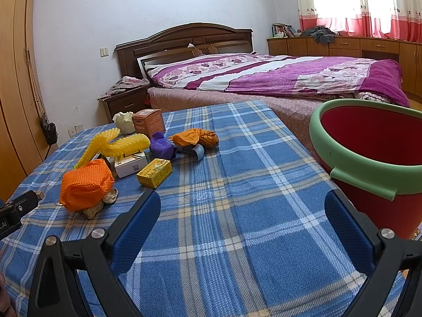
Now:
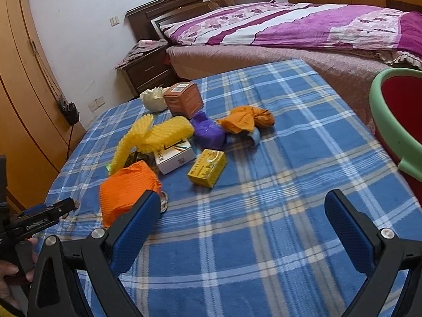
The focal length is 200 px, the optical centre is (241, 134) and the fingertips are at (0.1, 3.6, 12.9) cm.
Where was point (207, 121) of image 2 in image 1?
[163, 139]
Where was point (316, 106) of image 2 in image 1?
[261, 133]
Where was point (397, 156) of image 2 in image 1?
[329, 166]
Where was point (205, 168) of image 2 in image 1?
[152, 170]
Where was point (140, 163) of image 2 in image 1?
[100, 160]
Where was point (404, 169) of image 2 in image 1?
[337, 176]
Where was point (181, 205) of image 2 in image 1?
[127, 200]
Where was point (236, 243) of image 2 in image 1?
[164, 230]
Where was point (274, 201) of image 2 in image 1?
[204, 199]
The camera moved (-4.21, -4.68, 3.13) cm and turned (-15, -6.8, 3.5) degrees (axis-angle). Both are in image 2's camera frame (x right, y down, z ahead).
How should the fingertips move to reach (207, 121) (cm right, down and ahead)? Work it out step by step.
Match in image 1: (163, 139)
Lens distortion: small
With the camera's turn undone = (163, 139) rotated by (15, 6.8, -3.5) degrees = (187, 91)
Shift in y = 91 - 121 = -30 px
Pixels from centre = 91 - 134 = -43 px
Depth = (focal length · move down - pixels from centre · move ahead) / shift = (200 · (-4.68) - (-43) · 3.13) / (-30) = (-936 - (-134.59)) / (-30) = -801.41 / (-30) = 26.7 cm
Right of the camera = (x - centre x) · depth / focal length = (207 - 241) · 26.7 / 200 = -4.5 cm
Down from the camera = (y - centre y) · depth / focal length = (121 - 134) · 26.7 / 200 = -1.7 cm
From the fingertips = (right, down, depth) - fingertips = (-4.5, -1.7, 26.7) - (0.1, 3.6, 12.9) = (-4.6, -5.3, 13.8) cm
Would closing now pinch that exact spot? no
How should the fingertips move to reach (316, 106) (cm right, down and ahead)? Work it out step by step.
Match in image 1: (261, 133)
Lens distortion: too large to triangulate
Depth ≈ 27.8 cm
Right of the camera ≈ 11.0 cm
Down from the camera ≈ -4.1 cm
From the fingertips = (right, down, depth) - fingertips = (11.0, -4.1, 27.8) - (0.1, 3.6, 12.9) = (10.9, -7.7, 14.9) cm
Would closing now pinch that exact spot? no
